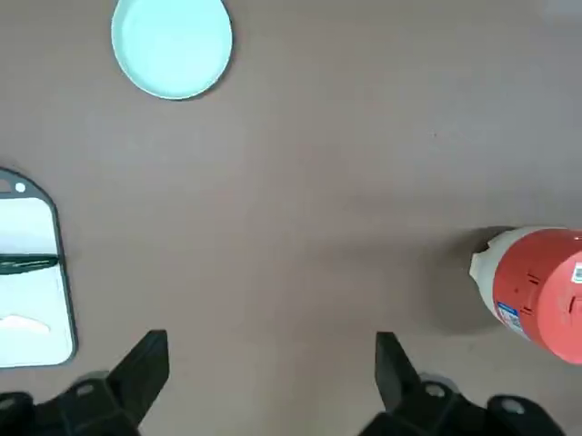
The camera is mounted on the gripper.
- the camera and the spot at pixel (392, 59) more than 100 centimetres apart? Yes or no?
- no
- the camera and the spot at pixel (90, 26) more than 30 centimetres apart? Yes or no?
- yes
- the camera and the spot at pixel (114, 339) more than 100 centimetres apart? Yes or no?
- no
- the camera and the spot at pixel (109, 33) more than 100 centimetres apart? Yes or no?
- no
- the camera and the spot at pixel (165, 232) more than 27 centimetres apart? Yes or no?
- yes
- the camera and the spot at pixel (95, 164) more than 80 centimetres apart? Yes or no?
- no
